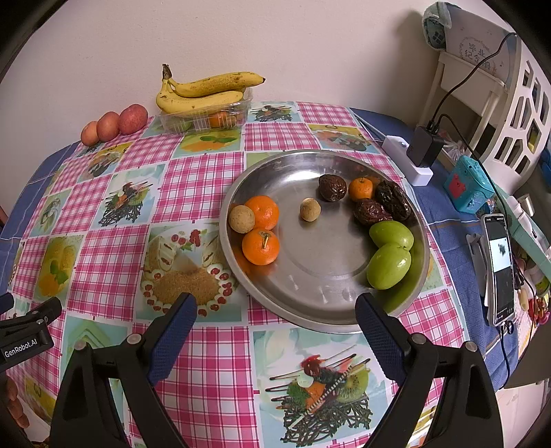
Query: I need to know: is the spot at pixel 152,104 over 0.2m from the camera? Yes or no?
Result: Yes
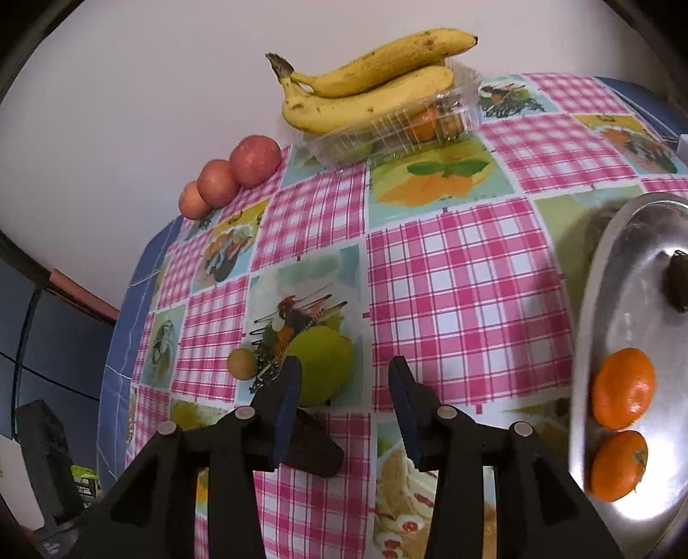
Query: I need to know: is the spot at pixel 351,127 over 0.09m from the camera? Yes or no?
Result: Yes
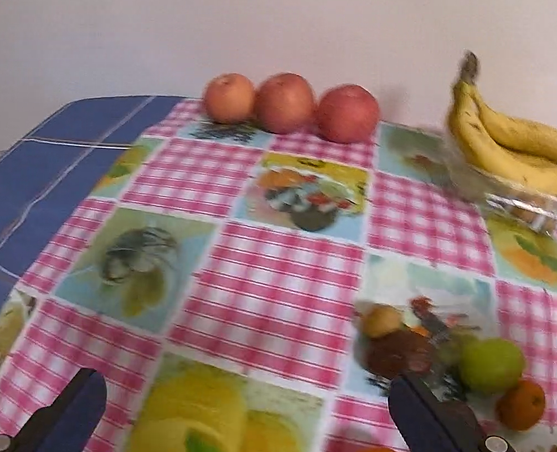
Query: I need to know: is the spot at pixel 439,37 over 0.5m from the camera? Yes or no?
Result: No
